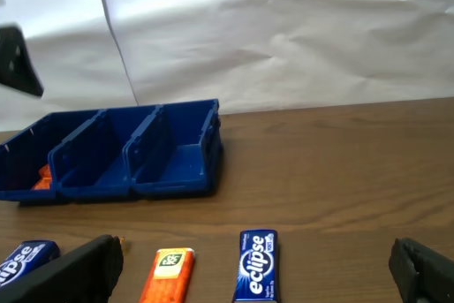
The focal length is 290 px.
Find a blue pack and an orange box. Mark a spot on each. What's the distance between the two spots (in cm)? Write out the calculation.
Blue pack: at (257, 276), depth ≈ 25.5 cm
Orange box: at (165, 289), depth ≈ 26.0 cm
Difference across the image ≈ 8.4 cm
Depth difference = 26.0 - 25.5 = 0.5 cm
Straight-line distance = √(difference across the image² + depth difference²) = √(8.4² + 0.5²) = 8.4 cm
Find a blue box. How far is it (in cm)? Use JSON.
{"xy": [143, 150], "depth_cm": 40.0}
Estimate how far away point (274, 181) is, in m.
0.410
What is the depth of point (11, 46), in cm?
29.4
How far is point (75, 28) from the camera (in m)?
0.539
